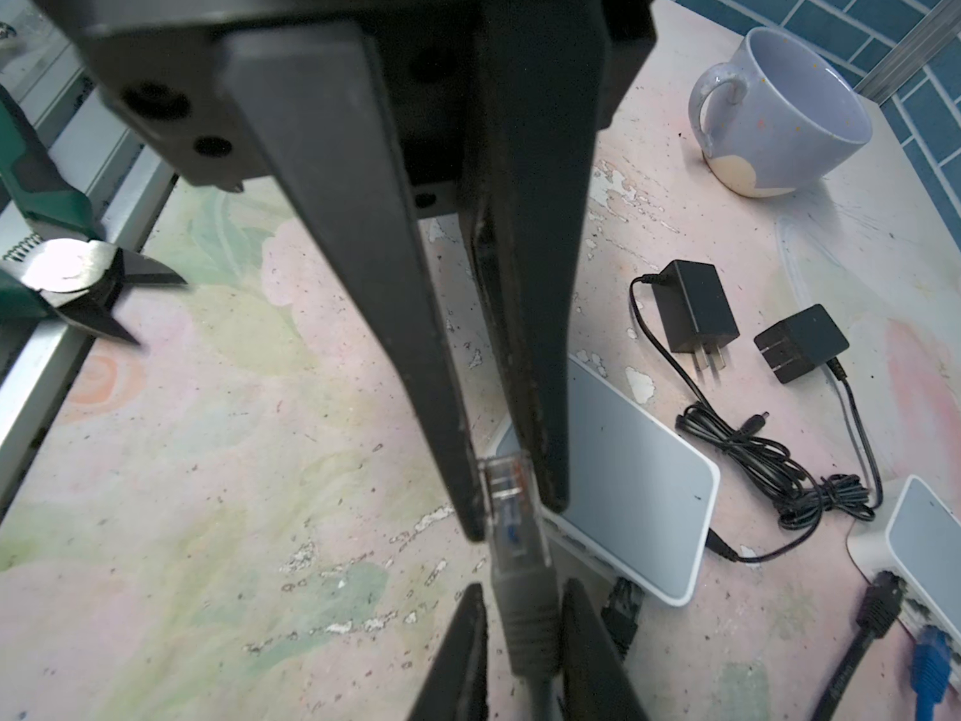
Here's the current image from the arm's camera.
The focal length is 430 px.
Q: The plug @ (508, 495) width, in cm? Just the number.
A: 1.3
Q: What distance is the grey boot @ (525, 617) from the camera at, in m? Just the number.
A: 0.088
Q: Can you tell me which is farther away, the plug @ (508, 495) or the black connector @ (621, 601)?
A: black connector
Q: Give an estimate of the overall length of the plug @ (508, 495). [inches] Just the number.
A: 1.8
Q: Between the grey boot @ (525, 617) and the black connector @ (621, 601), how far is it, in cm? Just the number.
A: 11.1
